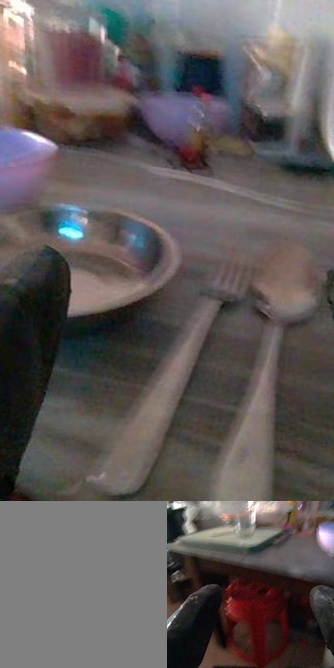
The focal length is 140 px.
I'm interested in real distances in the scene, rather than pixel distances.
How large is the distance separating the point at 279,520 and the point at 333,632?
0.666 meters

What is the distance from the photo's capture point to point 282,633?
0.968 meters

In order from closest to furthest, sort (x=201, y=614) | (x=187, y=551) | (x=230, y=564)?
(x=201, y=614) < (x=230, y=564) < (x=187, y=551)

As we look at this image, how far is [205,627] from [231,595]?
606mm

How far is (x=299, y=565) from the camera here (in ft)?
1.120

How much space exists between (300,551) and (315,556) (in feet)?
0.190

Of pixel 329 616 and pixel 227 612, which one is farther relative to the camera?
pixel 227 612

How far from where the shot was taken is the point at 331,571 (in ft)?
0.999

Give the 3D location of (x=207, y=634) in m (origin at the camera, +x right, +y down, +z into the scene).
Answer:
(-0.022, 0.026, 0.074)

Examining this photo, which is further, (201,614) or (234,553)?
(234,553)

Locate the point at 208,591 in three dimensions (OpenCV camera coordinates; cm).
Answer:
(-2.4, 0.4, 8.2)

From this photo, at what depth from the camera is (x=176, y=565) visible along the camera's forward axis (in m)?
0.981

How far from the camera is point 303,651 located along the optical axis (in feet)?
2.823

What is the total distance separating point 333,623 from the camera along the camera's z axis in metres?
0.070

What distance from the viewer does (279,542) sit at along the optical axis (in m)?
0.512

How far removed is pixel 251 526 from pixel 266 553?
15.3 centimetres

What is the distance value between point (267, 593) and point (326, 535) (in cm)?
37.9

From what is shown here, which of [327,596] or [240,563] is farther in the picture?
[240,563]

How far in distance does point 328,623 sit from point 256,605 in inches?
22.17

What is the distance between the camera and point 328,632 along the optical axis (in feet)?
0.245

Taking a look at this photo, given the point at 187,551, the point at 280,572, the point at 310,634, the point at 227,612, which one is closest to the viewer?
the point at 280,572

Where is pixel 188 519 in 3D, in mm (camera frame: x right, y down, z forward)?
(-373, -390, 866)

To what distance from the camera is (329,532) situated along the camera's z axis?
33.5 cm
